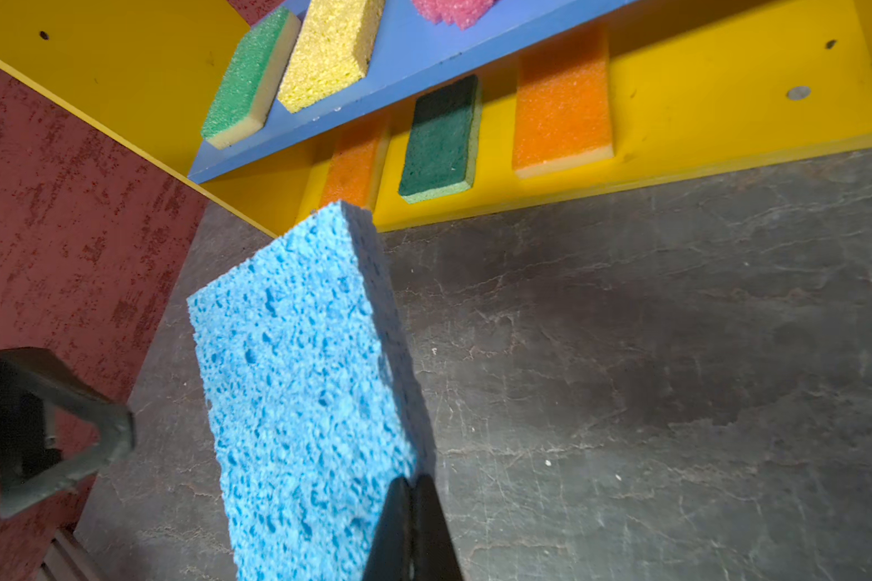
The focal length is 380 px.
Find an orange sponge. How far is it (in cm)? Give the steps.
Pixel: (562, 92)
Endpoints: (516, 103), (608, 98)
Span in pixels = √((608 - 516)² + (103 - 98)²) = 92 px
True span ≈ 7.0 cm
Depth = focal length · true span / span in pixels = 380 · 7.0 / 92 = 28.9 cm
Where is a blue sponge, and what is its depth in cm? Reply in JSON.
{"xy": [317, 414], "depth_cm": 10.5}
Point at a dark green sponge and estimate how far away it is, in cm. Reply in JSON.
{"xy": [443, 140], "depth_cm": 34.8}
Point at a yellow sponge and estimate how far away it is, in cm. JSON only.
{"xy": [335, 43], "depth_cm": 25.2}
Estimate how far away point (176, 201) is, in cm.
71.6
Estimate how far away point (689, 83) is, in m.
0.257
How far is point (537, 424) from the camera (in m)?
0.246
